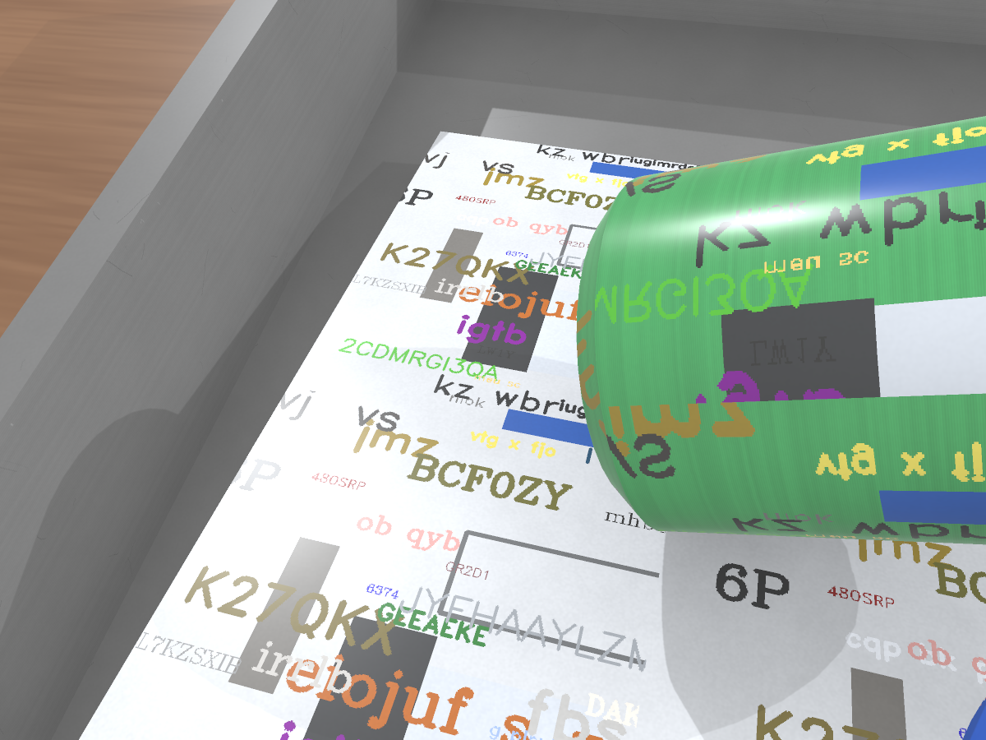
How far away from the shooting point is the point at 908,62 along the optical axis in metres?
0.305

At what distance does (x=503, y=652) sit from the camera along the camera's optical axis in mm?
165

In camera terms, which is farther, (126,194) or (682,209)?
(126,194)

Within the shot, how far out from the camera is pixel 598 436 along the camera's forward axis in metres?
0.149

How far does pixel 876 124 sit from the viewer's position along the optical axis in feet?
0.955

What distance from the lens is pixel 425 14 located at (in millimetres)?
353

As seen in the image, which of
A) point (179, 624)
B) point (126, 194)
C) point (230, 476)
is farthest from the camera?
point (230, 476)

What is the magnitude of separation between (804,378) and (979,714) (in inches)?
2.28

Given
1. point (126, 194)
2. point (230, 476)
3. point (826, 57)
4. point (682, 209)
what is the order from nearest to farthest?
point (682, 209) → point (126, 194) → point (230, 476) → point (826, 57)

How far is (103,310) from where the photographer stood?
0.204m

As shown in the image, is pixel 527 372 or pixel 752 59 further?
pixel 752 59

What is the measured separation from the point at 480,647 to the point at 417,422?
6.0cm

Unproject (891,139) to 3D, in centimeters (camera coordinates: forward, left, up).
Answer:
(13.8, -6.5, 3.8)

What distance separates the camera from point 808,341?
12.6cm

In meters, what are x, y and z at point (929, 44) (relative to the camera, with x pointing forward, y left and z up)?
(0.308, -0.160, 0.119)

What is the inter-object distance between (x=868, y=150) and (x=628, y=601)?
0.096 meters

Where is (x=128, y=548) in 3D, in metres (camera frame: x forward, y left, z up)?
(0.231, 0.100, -0.049)

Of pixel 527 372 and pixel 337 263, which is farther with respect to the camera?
pixel 337 263

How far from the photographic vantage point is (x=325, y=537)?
0.183 meters

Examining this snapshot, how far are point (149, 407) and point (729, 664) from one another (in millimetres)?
160

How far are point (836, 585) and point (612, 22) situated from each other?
0.809 feet

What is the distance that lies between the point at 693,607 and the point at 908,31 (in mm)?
248

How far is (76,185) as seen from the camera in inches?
12.97
